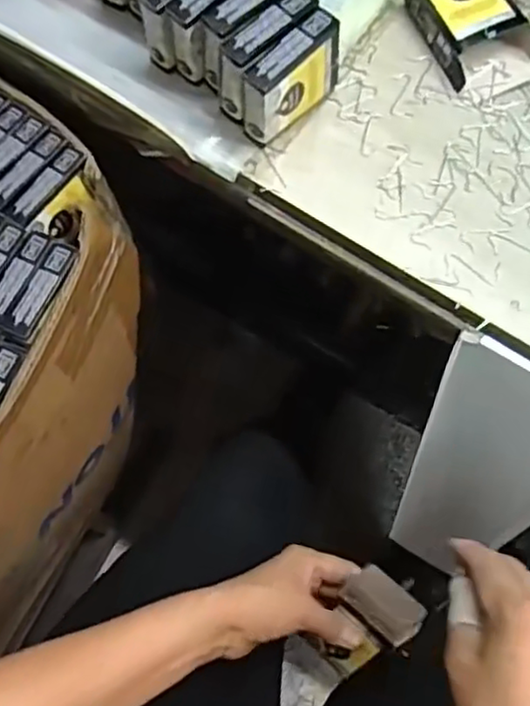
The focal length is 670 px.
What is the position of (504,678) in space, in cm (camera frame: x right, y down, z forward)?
(12.1, 16.5, 32.6)

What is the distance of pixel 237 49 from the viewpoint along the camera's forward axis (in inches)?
16.05

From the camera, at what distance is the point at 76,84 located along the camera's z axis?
1.575 feet

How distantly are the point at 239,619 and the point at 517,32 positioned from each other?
448 mm

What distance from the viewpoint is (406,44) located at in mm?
483

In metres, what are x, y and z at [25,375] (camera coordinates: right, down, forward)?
(-0.153, 0.015, 0.434)

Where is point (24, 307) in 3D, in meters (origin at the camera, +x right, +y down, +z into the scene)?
(-0.157, -0.030, 0.446)

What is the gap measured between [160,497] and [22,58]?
2.527 ft

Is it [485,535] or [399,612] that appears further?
[399,612]

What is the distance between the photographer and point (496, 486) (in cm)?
44.3

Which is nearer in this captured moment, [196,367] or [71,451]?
[71,451]

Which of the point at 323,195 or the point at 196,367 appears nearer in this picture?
the point at 323,195

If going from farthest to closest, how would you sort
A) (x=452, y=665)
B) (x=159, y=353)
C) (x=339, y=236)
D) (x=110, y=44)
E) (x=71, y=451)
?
(x=159, y=353), (x=71, y=451), (x=110, y=44), (x=339, y=236), (x=452, y=665)

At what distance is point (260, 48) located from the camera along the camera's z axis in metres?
0.409

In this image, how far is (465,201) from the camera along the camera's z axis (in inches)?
17.20

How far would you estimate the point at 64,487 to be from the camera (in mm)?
645

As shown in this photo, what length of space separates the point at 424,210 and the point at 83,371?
0.951ft

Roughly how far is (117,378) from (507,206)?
14.93 inches

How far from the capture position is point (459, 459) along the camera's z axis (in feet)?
1.513

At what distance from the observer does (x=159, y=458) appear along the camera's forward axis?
112.3 centimetres

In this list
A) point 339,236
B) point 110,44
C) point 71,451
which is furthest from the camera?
point 71,451

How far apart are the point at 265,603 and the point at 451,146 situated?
0.340m

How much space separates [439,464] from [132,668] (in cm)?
24.6
